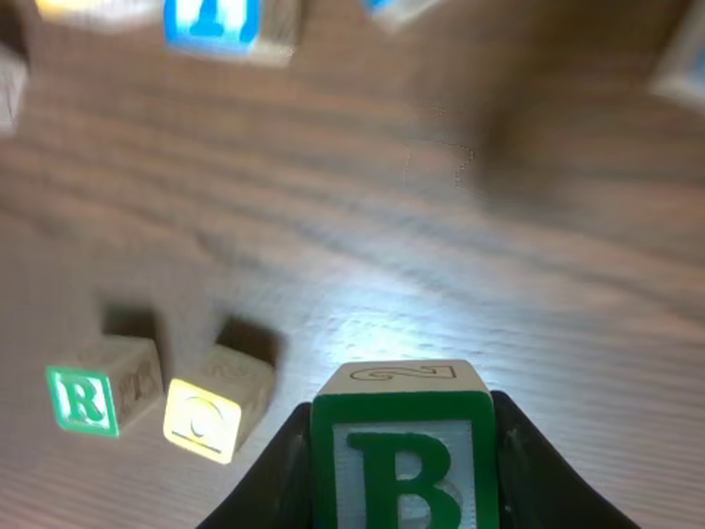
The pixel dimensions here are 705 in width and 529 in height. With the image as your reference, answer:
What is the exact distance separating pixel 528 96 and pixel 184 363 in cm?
18.2

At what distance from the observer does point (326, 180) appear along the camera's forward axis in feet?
0.59

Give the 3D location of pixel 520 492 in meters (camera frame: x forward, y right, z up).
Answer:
(0.066, 0.024, -0.032)

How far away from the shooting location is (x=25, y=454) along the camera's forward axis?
27.2cm

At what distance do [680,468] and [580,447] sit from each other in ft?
0.12

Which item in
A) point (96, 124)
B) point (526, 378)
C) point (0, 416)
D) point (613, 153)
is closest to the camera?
point (613, 153)

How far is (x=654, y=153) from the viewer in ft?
0.48

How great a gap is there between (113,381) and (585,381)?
18.6 cm

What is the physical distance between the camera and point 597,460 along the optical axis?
0.18 meters

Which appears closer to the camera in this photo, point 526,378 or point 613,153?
point 613,153

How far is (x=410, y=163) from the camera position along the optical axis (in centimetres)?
16.9

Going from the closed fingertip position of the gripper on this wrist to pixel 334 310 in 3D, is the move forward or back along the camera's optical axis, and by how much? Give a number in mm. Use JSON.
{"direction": "forward", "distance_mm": 99}

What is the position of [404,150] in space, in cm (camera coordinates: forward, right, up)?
(16.8, 1.9, 4.0)

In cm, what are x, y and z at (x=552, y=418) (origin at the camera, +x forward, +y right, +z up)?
(18.1, 7.9, -6.0)

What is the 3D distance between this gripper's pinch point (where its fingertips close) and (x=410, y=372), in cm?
1.3

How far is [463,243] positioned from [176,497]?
0.20 metres

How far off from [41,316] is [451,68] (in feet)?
0.72

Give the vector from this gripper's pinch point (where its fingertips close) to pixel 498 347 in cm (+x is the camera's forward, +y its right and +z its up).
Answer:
(8.4, 4.9, 0.3)

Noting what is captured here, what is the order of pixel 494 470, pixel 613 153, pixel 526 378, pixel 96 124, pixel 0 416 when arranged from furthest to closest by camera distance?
pixel 0 416 → pixel 96 124 → pixel 526 378 → pixel 613 153 → pixel 494 470

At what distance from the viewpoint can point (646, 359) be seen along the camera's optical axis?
0.539ft

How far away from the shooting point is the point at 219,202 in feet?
0.64

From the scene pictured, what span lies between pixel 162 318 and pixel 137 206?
0.05 metres

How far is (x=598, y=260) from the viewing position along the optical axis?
160 mm

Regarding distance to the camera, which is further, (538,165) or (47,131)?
(47,131)

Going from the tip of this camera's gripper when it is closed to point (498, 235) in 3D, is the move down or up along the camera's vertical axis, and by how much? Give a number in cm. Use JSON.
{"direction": "up", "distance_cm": 4.5}

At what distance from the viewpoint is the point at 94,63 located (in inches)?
7.58
